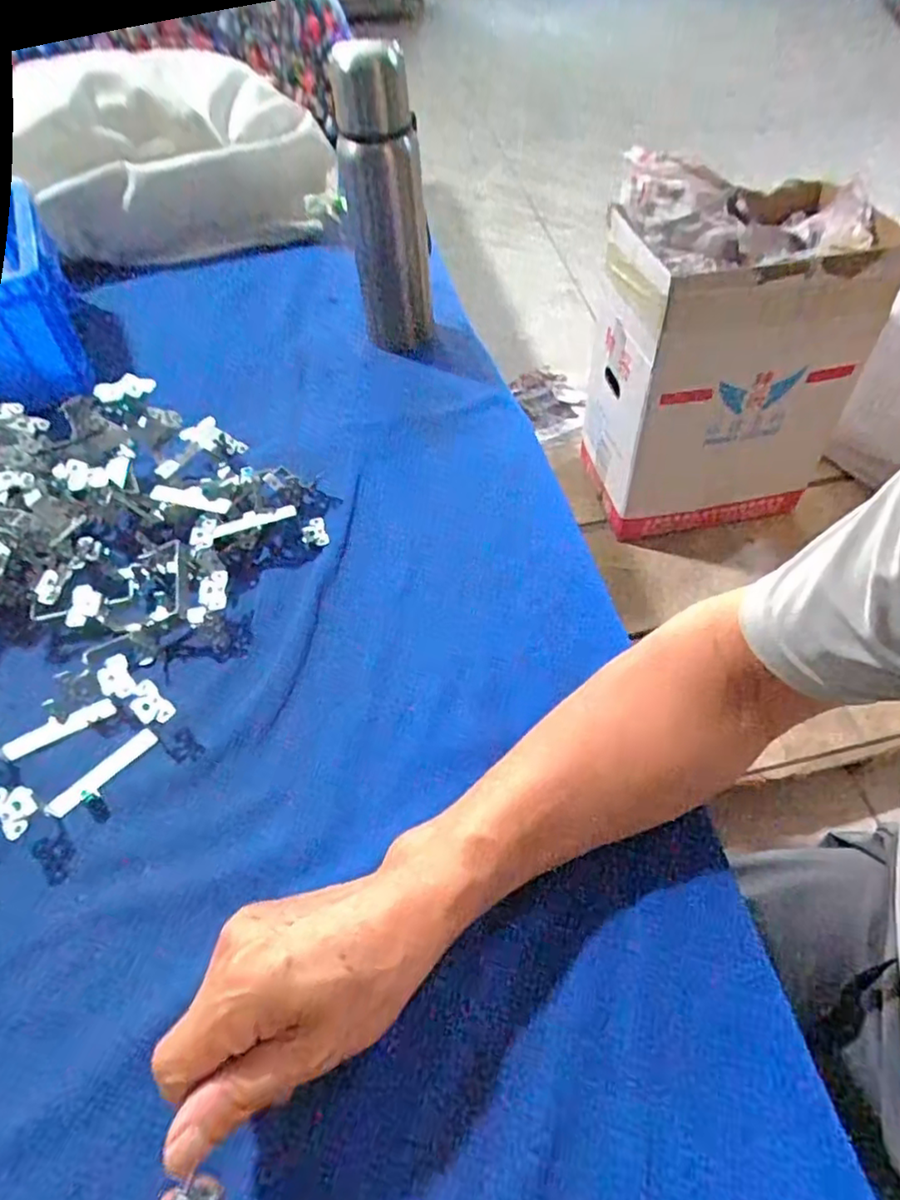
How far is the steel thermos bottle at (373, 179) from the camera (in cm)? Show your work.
Edges: (367, 38), (397, 354)
Actual size: about 30.3 cm
Size in the image = sqrt((397 - 367)^2 + (354 - 38)^2) = 317 px
Focal length: about 630 px
Distance = focal length * actual size / size in the image = 630 * 30.3 / 317 = 60.2 cm
